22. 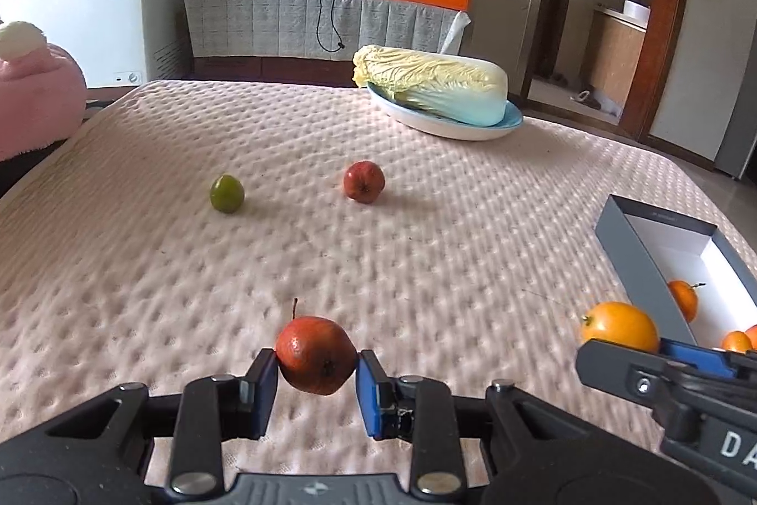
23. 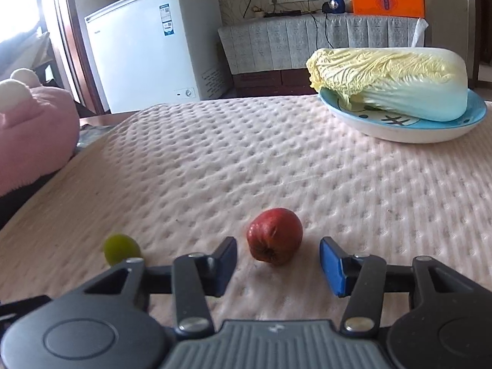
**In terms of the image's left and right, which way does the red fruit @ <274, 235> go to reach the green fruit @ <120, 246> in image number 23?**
left

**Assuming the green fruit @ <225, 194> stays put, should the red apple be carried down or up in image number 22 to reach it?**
up

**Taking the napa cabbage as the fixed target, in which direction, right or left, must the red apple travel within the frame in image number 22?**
right

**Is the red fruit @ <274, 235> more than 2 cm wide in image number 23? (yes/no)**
yes

